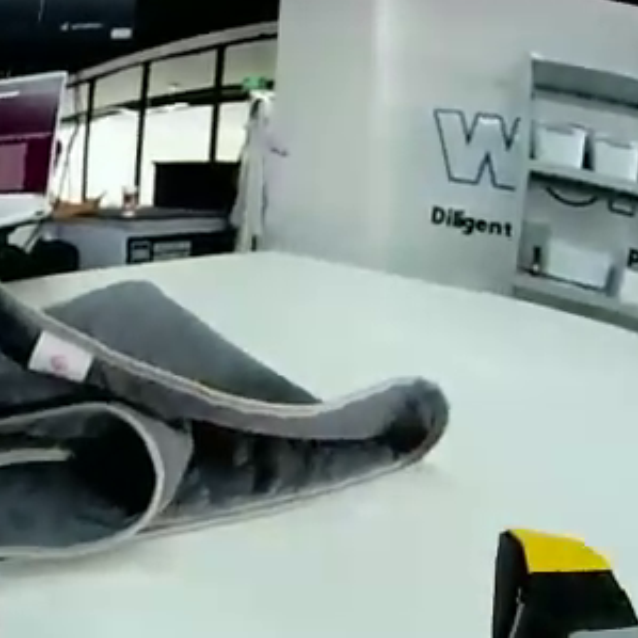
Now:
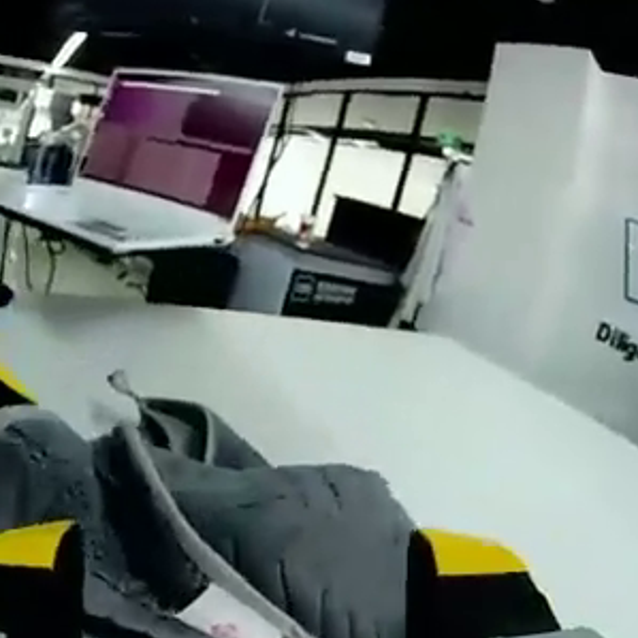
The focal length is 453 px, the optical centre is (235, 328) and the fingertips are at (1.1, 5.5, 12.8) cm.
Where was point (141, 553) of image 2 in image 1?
[5, 339]
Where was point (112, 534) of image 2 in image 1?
out of view
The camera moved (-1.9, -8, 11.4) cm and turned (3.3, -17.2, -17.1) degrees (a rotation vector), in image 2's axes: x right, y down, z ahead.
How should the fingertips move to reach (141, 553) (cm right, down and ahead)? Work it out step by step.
Same point in image 1: (5, 339)
Lens distortion: too large to triangulate
Depth ≈ 13.3 cm
Right of the camera ≈ -3.1 cm
Down from the camera ≈ 7.4 cm
Offset = (right, down, depth) - fingertips = (-3.1, 7.4, 13.3) - (1.1, 5.5, 12.8) = (-4.2, 1.9, 0.5) cm
Between the fingers? no
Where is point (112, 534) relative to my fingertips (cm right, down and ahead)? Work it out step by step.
Same point in image 1: out of view, so can't triangulate
Depth ≈ 13.9 cm
Right of the camera ≈ -4.2 cm
Down from the camera ≈ 7.0 cm
Offset = (right, down, depth) - fingertips = (-4.2, 7.0, 13.9) - (1.1, 5.5, 12.8) = (-5.3, 1.5, 1.1) cm
Between the fingers? no
